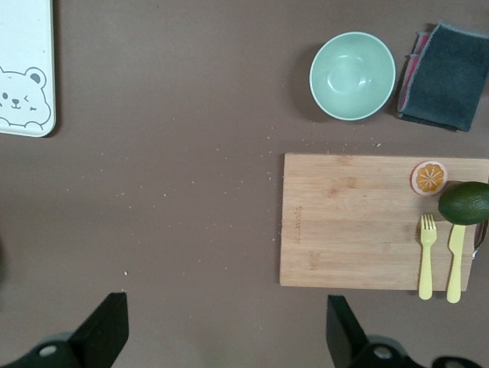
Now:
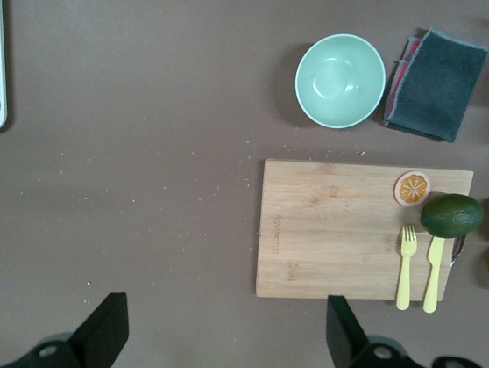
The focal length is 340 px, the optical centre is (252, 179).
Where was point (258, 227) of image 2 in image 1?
[280, 219]
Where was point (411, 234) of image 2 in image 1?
[430, 223]
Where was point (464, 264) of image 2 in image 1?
[488, 254]
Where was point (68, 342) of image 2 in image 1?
on the gripper
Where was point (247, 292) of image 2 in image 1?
[271, 282]
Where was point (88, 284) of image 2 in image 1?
[125, 273]
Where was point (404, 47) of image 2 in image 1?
[414, 42]
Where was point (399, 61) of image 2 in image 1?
[410, 55]
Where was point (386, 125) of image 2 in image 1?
[400, 116]
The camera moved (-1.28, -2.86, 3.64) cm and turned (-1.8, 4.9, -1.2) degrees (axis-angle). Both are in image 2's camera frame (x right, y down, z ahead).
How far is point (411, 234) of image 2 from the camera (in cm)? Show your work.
Match in image 1: (430, 223)
Lens distortion: small
With the camera's turn undone = (430, 223) rotated by (1.8, -4.9, 1.2) degrees = (393, 214)
Shift in y = 214 - 234 = -20 px
Pixels from centre = 214 - 179 = 35 px
Depth = (focal length · move down - pixels from centre · move ahead) / shift = (340 · (-2.86) - 35 · 3.64) / (-20) = (-972.4 - 127.4) / (-20) = -1099.8 / (-20) = 55.0 cm
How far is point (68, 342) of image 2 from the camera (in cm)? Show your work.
Match in image 1: it moves with the camera, so can't triangulate
Depth ≈ 11.2 cm
